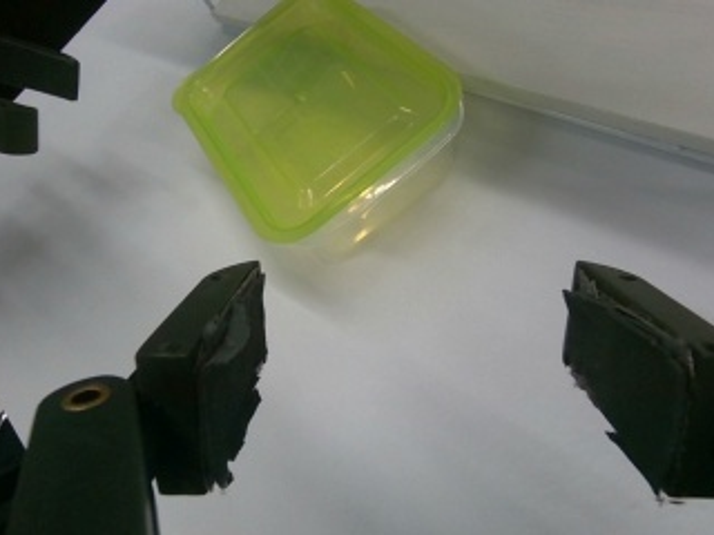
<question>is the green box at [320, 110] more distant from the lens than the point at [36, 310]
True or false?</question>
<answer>false</answer>
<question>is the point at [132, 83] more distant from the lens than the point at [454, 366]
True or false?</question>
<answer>true</answer>
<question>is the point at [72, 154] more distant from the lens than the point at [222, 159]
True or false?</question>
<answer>true</answer>
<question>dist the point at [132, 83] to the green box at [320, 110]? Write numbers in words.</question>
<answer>twenty-four centimetres</answer>
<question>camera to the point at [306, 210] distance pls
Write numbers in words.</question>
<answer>twenty-one centimetres</answer>
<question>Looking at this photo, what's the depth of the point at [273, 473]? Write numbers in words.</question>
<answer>twenty-two centimetres</answer>
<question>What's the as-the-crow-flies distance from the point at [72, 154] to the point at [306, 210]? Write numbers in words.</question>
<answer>twenty-eight centimetres</answer>
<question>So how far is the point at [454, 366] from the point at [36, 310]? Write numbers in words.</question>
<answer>twenty-eight centimetres</answer>
